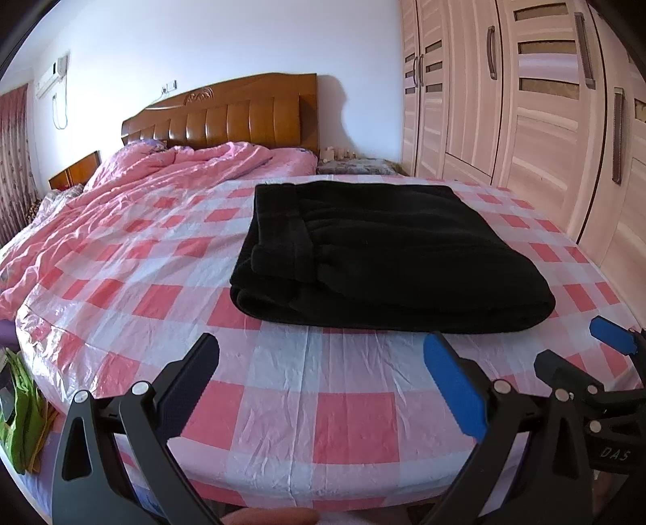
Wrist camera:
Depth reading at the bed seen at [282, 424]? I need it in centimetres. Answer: about 14.5 centimetres
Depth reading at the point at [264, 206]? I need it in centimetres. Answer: about 25.1 centimetres
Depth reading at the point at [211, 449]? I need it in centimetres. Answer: about 12.5 centimetres
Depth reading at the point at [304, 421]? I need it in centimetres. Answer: about 14.7 centimetres
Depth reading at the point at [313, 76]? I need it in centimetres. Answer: about 132.3 centimetres
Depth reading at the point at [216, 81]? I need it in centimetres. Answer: about 135.5 centimetres
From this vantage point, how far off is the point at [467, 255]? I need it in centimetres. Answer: about 17.3 centimetres
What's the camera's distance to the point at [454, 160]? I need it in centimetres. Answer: about 86.2 centimetres
